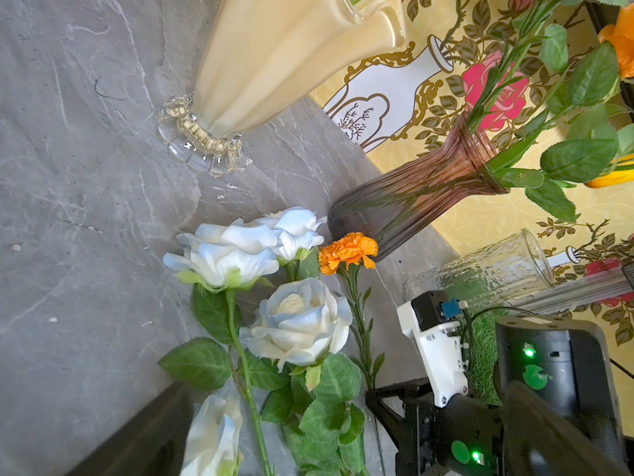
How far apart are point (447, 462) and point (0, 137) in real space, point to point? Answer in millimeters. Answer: 415 millimeters
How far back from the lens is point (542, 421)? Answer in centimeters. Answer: I'd say 7.5 centimeters.
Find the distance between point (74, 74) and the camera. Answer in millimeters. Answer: It's about 291 millimeters away.
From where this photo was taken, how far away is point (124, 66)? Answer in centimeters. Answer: Its depth is about 32.8 centimeters.
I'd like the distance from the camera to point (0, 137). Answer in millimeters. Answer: Somewhere near 240 millimeters.
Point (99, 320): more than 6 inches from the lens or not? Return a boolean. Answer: True
